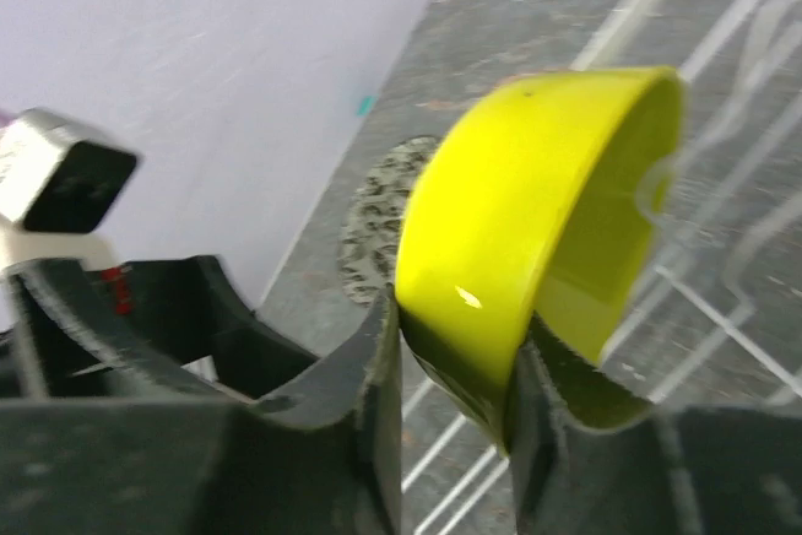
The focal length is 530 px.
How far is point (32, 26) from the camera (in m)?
0.441
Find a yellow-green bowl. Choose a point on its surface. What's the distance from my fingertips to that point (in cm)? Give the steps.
Where the fingertips would meet: at (461, 302), depth ≈ 15.0 cm
Yellow-green bowl: at (525, 234), depth ≈ 10.5 cm
Forward = object depth - fingertip depth = 10.5 - 15.0 = -4.5 cm
Right of the fingertips ≈ 1.3 cm
Down from the fingertips ≈ -1.8 cm
Distance = sqrt(forward^2 + right^2 + down^2) = sqrt((-4.5)^2 + 1.3^2 + (-1.8)^2) = 5.0 cm
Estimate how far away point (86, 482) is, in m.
0.031
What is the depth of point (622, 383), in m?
0.083
